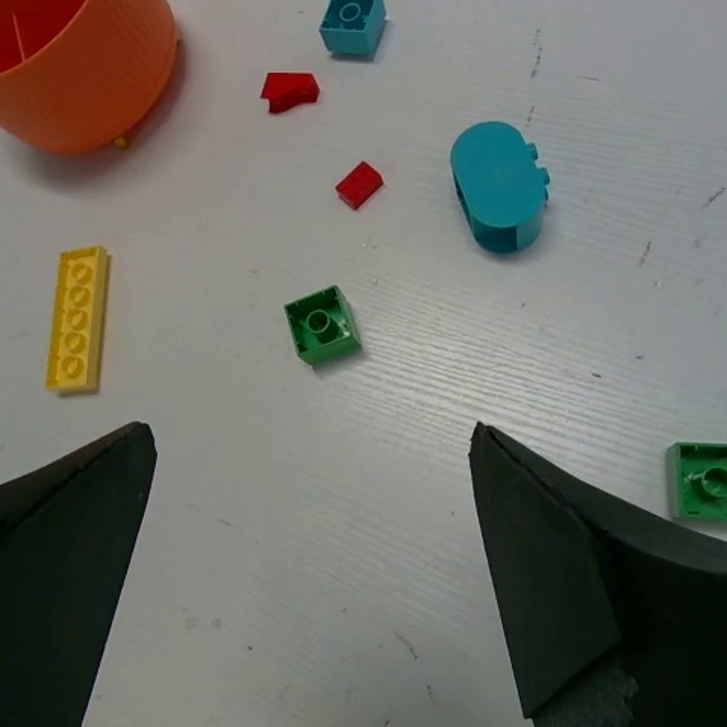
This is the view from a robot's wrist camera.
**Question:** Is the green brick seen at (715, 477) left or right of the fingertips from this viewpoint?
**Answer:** right

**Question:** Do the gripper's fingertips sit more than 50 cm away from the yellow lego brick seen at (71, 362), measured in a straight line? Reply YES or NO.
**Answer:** NO

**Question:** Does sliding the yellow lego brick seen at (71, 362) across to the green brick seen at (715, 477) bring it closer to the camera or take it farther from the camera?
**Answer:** closer

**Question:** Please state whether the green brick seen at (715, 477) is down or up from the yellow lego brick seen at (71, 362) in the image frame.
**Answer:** down

